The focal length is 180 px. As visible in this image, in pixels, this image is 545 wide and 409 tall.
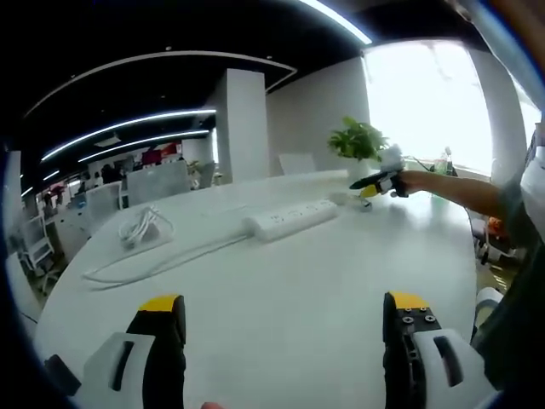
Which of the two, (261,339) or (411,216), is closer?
(261,339)

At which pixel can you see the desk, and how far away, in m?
(282, 307), 0.152 m

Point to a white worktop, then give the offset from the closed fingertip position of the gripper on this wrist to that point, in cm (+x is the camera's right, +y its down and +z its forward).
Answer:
(324, 280), offset (5.3, 2.7, 6.0)

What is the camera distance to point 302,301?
15.8 cm

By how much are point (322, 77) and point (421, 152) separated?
69.97 inches

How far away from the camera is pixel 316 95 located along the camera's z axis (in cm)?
233.6

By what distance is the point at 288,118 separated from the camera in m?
2.89

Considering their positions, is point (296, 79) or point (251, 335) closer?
point (251, 335)

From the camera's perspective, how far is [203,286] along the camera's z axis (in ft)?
0.58

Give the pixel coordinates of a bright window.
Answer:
[431, 103]

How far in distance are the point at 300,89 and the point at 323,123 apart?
0.78 m

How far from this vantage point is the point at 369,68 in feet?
5.21

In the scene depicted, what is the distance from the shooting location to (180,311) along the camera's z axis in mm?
79

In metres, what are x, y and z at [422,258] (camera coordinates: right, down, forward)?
(0.209, 0.070, 0.191)

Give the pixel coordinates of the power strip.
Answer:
(293,218)

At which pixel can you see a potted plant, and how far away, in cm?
(358,141), 82.6 cm

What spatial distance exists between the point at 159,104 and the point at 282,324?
4202mm

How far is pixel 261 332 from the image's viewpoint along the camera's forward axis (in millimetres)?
124

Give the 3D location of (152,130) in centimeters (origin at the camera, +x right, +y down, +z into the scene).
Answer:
(-314.1, -199.8, 339.6)

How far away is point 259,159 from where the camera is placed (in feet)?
9.01

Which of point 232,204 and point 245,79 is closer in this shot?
point 232,204

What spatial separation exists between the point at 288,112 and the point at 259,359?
3308mm
